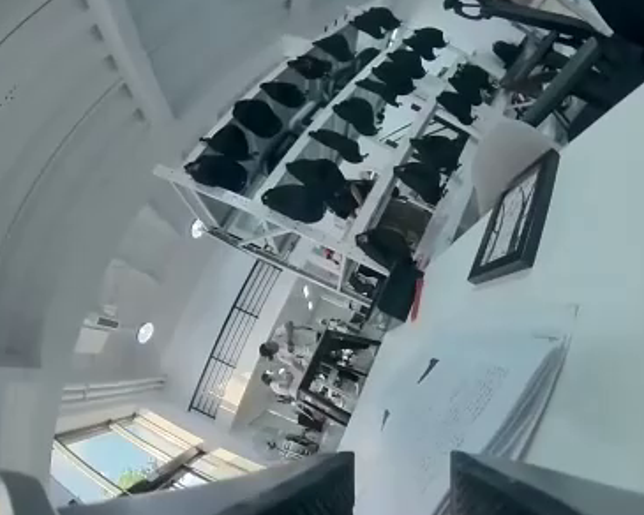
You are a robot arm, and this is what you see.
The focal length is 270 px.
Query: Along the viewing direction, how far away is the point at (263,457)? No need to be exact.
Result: 4.2 meters
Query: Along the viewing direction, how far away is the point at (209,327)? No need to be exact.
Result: 5.7 meters
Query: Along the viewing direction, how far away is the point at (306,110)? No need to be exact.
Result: 1.6 meters
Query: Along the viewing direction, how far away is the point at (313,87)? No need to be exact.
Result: 1.5 meters
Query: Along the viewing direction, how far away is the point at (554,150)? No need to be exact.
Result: 0.2 meters
